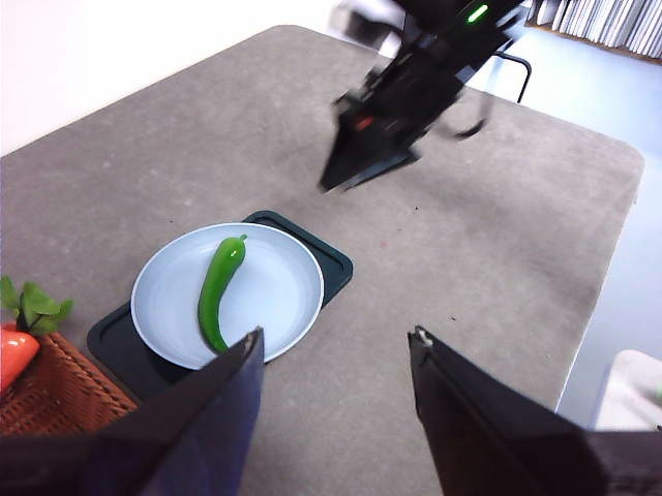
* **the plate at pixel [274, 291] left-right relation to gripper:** left
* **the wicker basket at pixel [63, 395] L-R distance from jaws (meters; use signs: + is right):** -0.25
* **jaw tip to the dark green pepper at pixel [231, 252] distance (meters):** 0.43
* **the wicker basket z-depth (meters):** 0.42
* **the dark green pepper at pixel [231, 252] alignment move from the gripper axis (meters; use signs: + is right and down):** (-0.13, 0.12)
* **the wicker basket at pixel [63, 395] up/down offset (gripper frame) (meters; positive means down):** 0.20
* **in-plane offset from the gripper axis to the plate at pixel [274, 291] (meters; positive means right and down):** (-0.07, 0.16)
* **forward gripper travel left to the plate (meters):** 0.37
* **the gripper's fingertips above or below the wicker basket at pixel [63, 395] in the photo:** above
